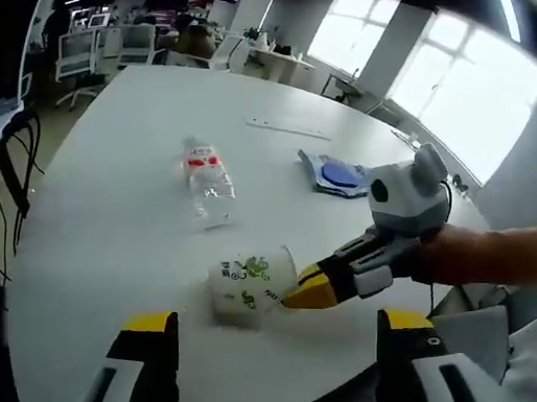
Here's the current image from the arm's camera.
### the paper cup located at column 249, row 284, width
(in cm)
8.0 centimeters

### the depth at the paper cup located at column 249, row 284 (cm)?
19.1 centimeters

